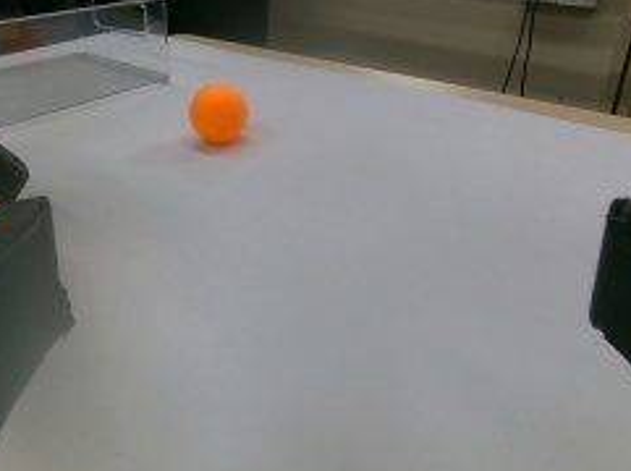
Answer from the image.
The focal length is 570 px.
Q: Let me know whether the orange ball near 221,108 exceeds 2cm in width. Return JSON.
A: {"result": true}
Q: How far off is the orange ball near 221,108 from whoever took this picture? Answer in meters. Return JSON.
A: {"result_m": 0.370}
